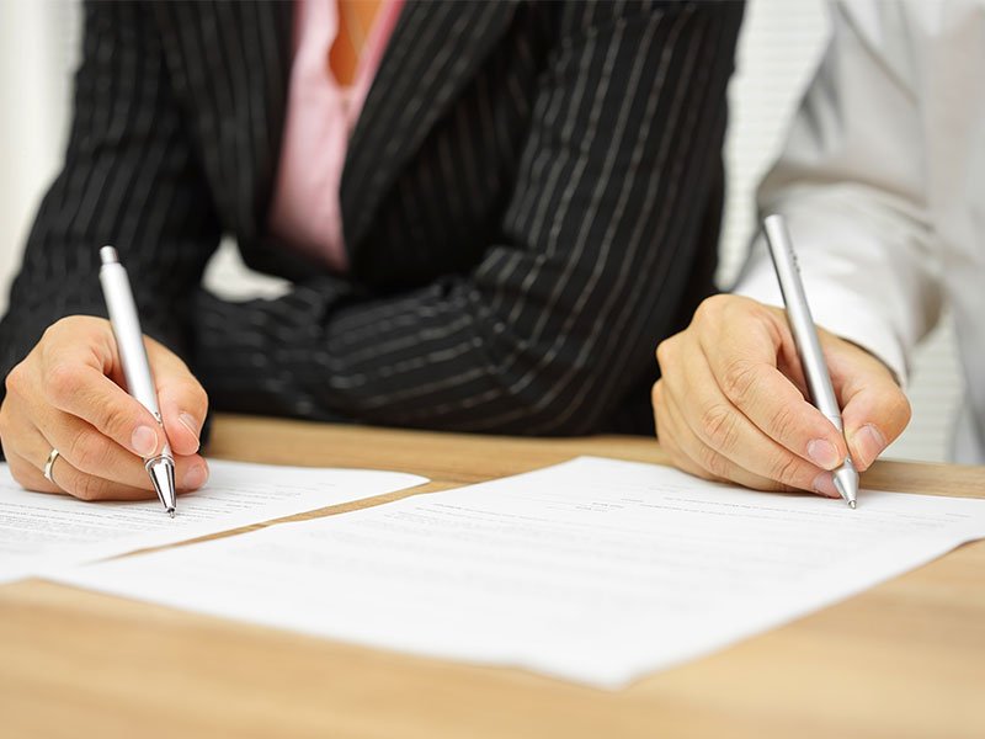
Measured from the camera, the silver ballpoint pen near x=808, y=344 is 75.0 centimetres away.
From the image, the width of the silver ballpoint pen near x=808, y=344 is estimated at 0.8 centimetres.
